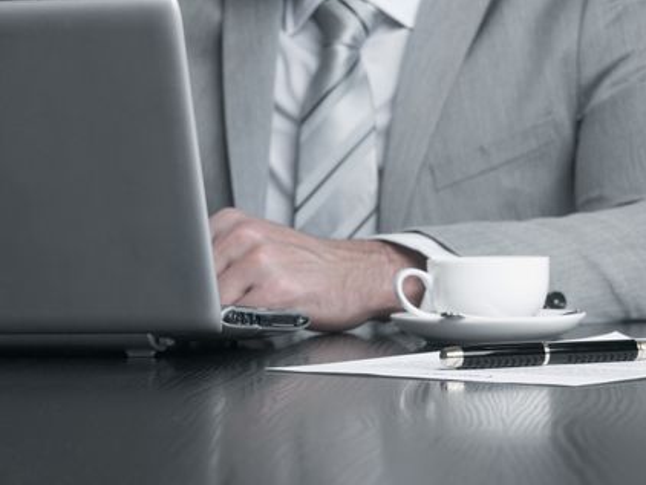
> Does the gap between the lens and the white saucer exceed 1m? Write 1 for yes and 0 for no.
1
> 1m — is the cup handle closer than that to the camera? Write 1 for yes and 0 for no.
0
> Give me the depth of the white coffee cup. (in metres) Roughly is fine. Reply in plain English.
Seen from the camera, the white coffee cup lies at a depth of 1.5m.
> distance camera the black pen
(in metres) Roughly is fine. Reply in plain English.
The black pen has a depth from the camera of 1.3m.
